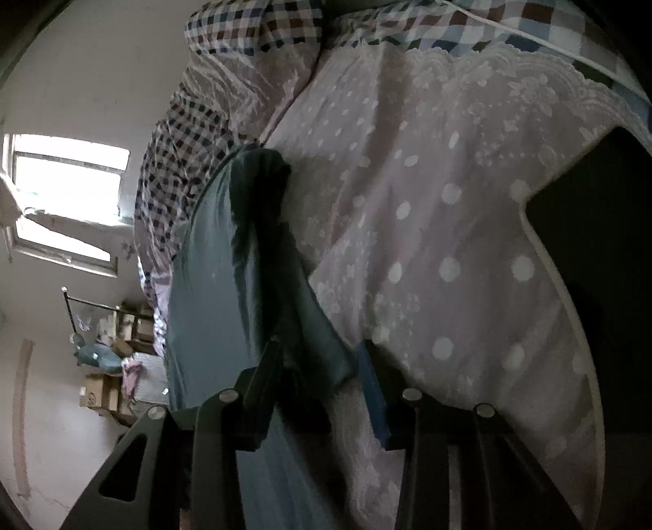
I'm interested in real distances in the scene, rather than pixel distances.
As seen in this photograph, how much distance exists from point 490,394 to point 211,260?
1.321 ft

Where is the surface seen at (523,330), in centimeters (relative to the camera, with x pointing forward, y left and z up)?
(6.1, -6.6, -1.6)

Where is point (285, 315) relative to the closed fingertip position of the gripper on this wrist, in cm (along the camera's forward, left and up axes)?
(4.3, 2.6, 1.3)

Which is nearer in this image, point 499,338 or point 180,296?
point 499,338

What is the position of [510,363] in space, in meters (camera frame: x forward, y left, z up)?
(0.062, -0.063, -0.027)

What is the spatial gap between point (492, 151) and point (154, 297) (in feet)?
4.284

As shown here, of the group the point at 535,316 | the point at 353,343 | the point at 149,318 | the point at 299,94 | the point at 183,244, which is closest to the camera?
the point at 535,316

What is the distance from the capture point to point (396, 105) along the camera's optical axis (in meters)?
0.156

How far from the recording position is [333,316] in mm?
139

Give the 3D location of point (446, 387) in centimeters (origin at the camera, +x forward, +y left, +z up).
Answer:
(7.8, -4.6, -3.8)

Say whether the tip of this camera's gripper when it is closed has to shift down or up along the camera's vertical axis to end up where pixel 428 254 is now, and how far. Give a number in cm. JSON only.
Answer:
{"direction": "up", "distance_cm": 4.7}

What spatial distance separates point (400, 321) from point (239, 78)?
60.3cm

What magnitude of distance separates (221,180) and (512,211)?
414 millimetres

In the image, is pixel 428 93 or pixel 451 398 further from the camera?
pixel 428 93

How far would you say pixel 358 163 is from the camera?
6.77 inches

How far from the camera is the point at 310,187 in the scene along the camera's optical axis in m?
0.228

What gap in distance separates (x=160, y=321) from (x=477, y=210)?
1136mm

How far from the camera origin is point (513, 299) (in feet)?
0.214

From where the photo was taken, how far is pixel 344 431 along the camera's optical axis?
4.51 inches

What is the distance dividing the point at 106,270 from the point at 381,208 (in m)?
2.027

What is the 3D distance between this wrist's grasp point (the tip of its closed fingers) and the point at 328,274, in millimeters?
47

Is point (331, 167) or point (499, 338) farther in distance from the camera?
point (331, 167)

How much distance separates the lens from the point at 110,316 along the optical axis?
4.826 feet

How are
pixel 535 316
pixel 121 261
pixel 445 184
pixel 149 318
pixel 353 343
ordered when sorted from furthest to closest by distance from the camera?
pixel 149 318
pixel 121 261
pixel 353 343
pixel 445 184
pixel 535 316

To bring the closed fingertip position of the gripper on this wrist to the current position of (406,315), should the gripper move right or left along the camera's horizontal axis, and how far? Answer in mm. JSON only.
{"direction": "right", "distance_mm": 34}

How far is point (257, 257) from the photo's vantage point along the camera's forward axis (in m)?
0.208

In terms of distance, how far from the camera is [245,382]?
91 millimetres
